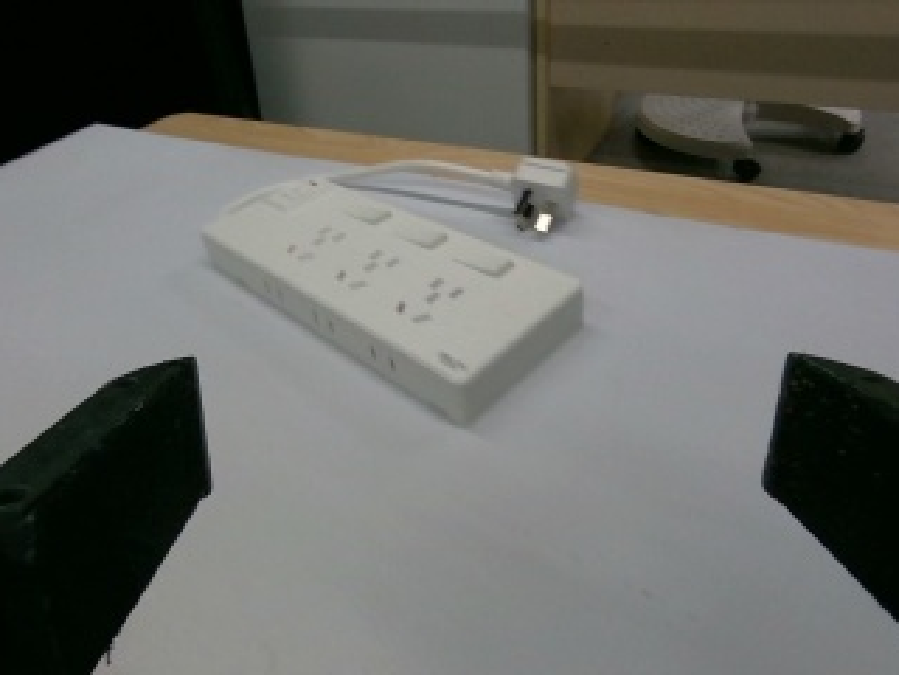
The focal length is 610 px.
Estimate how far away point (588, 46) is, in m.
1.396
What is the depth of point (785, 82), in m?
1.253
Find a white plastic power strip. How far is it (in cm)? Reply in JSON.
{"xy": [448, 310], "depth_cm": 27.6}
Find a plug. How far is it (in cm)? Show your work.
Location: (546, 178)
Endpoints: (543, 158), (543, 234)
Apparent span = 234 - 158 = 76 px
Real span ~ 4.4 cm
Distance = focal length * real span / apparent span = 610 * 4.4 / 76 = 35.3 cm
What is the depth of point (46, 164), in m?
0.554
